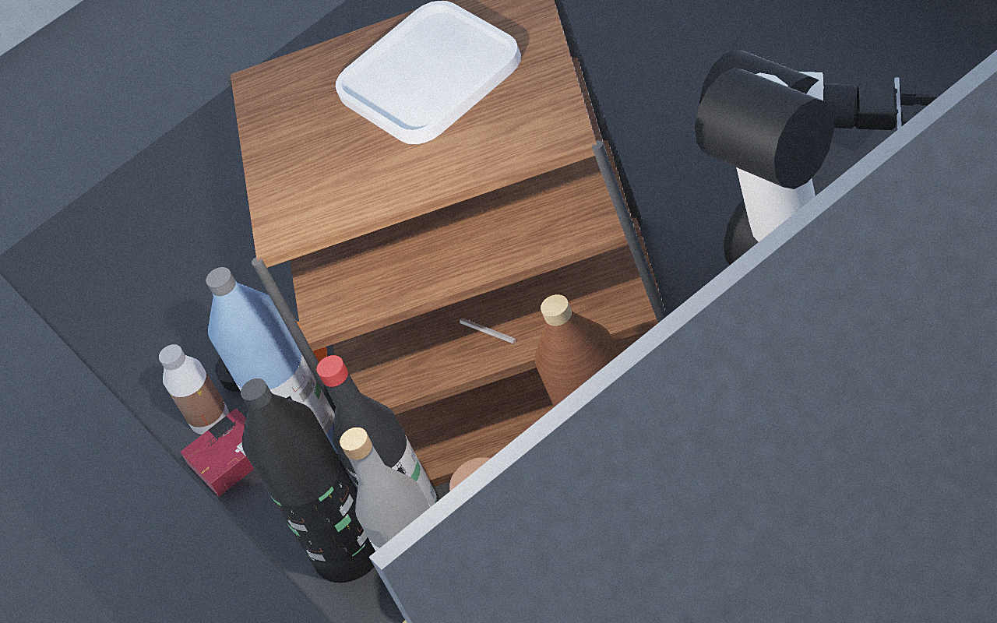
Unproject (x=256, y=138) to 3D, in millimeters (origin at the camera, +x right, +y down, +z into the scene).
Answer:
(-269, -193, 2675)

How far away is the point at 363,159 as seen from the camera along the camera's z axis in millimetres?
2601

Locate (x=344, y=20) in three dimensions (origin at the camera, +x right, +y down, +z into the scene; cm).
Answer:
(-22.2, -41.9, 347.0)

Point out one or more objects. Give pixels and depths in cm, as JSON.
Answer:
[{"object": "bottle", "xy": [305, 482], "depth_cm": 266.3}]

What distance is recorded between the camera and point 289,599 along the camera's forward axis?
12.564 feet

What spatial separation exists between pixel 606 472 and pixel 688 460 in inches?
4.10

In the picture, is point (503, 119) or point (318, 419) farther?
point (318, 419)

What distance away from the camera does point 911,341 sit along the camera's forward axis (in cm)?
237.6

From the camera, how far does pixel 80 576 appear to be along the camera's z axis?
399.0cm

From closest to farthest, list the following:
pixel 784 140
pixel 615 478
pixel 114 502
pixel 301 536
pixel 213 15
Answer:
1. pixel 615 478
2. pixel 784 140
3. pixel 301 536
4. pixel 114 502
5. pixel 213 15

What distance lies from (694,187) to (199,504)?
1.314 m

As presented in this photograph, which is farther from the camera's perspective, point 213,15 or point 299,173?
point 213,15

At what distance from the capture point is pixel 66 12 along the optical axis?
16.458 feet

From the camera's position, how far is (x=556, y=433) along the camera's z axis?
6.952ft

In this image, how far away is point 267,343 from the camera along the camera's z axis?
2771 mm

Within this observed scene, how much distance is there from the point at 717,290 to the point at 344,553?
76.3 centimetres

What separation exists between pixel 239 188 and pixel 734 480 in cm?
119.3

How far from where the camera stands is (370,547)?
278.4cm
